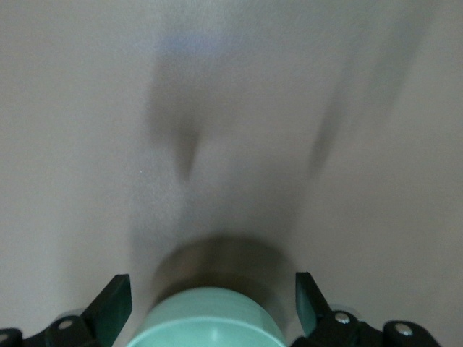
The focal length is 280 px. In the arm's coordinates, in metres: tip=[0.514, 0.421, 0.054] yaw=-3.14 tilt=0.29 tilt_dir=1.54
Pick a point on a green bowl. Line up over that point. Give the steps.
Green bowl: pixel (200, 317)
Where the gripper would land: (218, 226)
Offset right in the picture ≈ -0.009 m
Offset up in the picture ≈ -0.022 m
Picture right, in the arm's axes = (cos(yaw), sin(yaw)) = (cos(-3.14), sin(-3.14)) = (-1.000, -0.002)
Picture up, in the arm's axes = (-sin(yaw), cos(yaw)) = (0.002, -1.000)
Move = offset right * picture right + offset up * picture up = -0.009 * (-1.000, -0.002) + (-0.022) * (0.002, -1.000) = (0.009, 0.022) m
New position = tip + move = (0.514, 0.421) + (0.009, 0.022) = (0.523, 0.443) m
Distance to move = sqrt(0.009^2 + 0.022^2) = 0.024 m
Lined up to begin with (within 0.02 m)? 0.024 >= 0.02, so no
